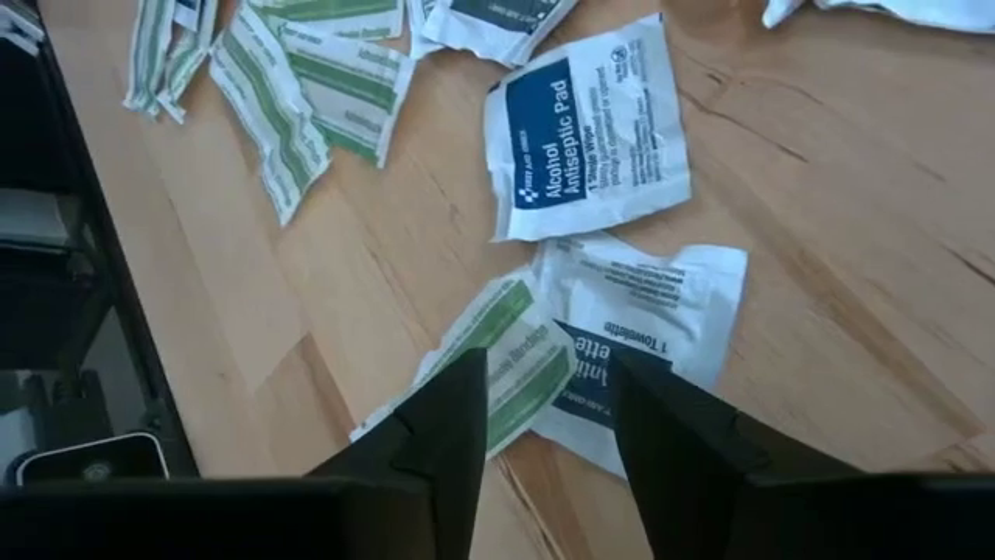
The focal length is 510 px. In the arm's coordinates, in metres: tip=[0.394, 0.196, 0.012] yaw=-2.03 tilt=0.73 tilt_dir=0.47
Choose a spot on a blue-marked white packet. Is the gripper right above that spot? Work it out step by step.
Blue-marked white packet: pixel (591, 126)
Going straight down, the gripper lands at: (587, 359)
Gap right in the picture ≈ 0.001 m
Gap up in the picture ≈ 0.056 m
Picture right, in the arm's axes = (cos(yaw), sin(yaw)) = (cos(-2.03), sin(-2.03)) = (-0.443, -0.896)
Picture up, in the arm's axes = (-sin(yaw), cos(yaw)) = (0.896, -0.443)
Move = gap right × picture right + gap up × picture up = 0.001 × (-0.443, -0.896) + 0.056 × (0.896, -0.443) = (0.050, -0.026) m
New position = tip + move = (0.394, 0.196) + (0.050, -0.026) = (0.444, 0.170) m
Length of the move = √(0.050² + (-0.026)²) = 0.056 m
Lined up (within 0.02 m)? 0.056 ≥ 0.02, so no
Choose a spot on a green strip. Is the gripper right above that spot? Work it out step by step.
Green strip: pixel (506, 358)
Going straight down, the gripper lands at: (587, 359)
Gap right in the picture ≈ -0.025 m
Gap up in the picture ≈ -0.001 m
Picture right, in the arm's axes = (cos(yaw), sin(yaw)) = (cos(-2.03), sin(-2.03)) = (-0.443, -0.896)
Picture up, in the arm's axes = (-sin(yaw), cos(yaw)) = (0.896, -0.443)
Move = gap right × picture right + gap up × picture up = -0.025 × (-0.443, -0.896) + (-0.001) × (0.896, -0.443) = (0.010, 0.023) m
New position = tip + move = (0.394, 0.196) + (0.010, 0.023) = (0.404, 0.219) m
Length of the move = √(0.010² + 0.023²) = 0.025 m
Lined up (within 0.02 m)? 0.025 ≥ 0.02, so no
